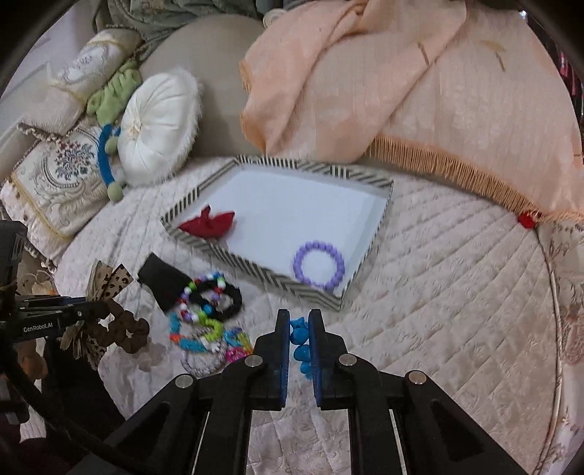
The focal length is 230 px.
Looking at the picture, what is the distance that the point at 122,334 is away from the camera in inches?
6.77

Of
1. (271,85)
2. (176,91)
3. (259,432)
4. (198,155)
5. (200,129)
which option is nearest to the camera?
(259,432)

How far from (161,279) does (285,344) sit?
0.240m

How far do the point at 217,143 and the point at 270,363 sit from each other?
682 millimetres

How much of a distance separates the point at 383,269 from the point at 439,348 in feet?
0.383

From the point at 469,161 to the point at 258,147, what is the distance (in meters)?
0.473

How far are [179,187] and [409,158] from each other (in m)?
0.519

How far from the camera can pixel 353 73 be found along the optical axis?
0.302 metres

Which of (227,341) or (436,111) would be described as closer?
(227,341)

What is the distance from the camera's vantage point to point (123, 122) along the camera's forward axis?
490 mm

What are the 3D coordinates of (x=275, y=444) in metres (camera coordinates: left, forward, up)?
(0.016, 0.146, -0.161)

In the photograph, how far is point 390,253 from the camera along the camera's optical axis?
0.272 meters

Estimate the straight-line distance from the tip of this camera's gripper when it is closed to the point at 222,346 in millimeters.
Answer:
119

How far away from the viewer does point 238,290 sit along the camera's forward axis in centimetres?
25.4

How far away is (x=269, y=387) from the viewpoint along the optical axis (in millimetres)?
69

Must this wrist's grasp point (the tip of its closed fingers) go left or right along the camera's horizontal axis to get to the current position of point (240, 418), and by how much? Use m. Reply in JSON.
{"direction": "left", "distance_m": 0.016}

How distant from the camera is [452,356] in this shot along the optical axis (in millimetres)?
172

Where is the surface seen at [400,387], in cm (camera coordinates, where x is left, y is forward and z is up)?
(-3.8, 6.4, -4.5)

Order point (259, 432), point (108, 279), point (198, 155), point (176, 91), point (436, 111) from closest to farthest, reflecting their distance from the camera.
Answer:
point (259, 432), point (108, 279), point (436, 111), point (176, 91), point (198, 155)

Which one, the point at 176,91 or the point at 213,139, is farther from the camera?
the point at 213,139

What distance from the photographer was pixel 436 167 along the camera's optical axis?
1.102 ft

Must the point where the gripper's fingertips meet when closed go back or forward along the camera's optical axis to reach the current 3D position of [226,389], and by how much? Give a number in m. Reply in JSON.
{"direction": "back", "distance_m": 0.066}

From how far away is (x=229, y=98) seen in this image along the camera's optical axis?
1.555ft

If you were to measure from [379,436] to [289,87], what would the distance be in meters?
0.502

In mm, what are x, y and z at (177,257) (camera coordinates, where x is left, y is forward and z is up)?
(184, 324, 3)

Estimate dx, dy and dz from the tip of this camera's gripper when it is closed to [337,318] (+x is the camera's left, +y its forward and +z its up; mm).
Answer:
(-45, 98, -25)
